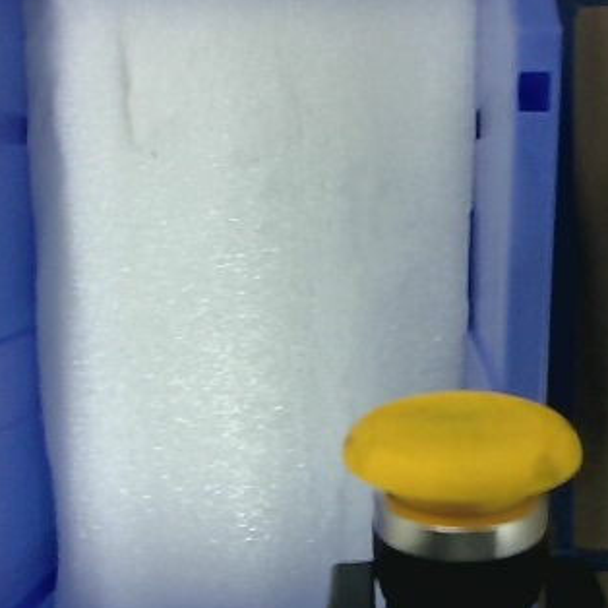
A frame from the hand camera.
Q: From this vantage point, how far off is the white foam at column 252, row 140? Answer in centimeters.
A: approximately 34.3 cm
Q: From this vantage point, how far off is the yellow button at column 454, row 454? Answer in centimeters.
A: approximately 14.2 cm
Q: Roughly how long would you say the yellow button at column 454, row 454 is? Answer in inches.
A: approximately 1.5 in
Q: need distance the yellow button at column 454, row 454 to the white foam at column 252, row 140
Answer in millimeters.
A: approximately 227 mm
